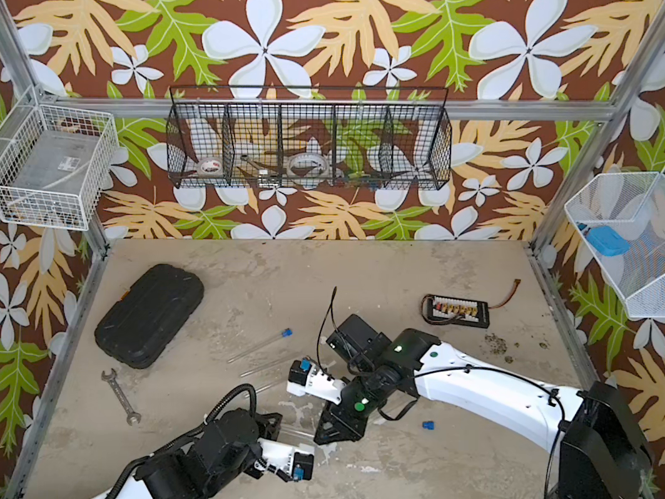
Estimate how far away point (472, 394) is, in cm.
53.0
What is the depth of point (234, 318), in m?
1.084
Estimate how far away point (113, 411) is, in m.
0.935
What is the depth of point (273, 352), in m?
1.021
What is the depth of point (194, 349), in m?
1.033
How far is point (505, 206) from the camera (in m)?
1.177
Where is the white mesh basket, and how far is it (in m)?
(637, 226), 0.899 m
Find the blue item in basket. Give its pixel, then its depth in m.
(609, 243), 0.868 m
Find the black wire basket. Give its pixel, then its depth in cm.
(355, 138), 99.8 cm
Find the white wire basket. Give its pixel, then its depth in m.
(50, 167), 0.873 m
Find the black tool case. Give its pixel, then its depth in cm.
(150, 315), 100.5 cm
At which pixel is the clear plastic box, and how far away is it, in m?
(59, 161), 0.875 m
